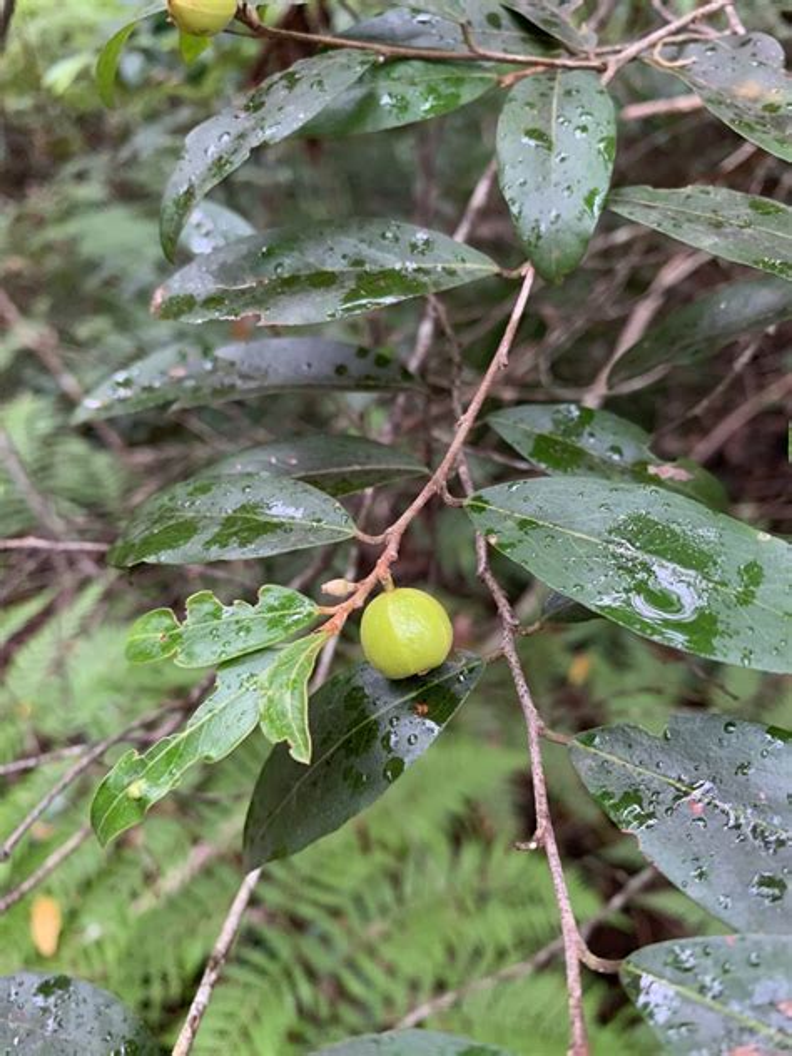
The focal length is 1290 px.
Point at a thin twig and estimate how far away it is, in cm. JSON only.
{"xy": [530, 963], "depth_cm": 54.6}
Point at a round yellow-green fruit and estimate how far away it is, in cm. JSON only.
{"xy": [405, 632], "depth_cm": 23.7}
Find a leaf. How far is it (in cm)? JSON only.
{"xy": [318, 274], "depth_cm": 29.0}
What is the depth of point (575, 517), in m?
0.254
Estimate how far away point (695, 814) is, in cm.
23.5
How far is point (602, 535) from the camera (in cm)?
24.9
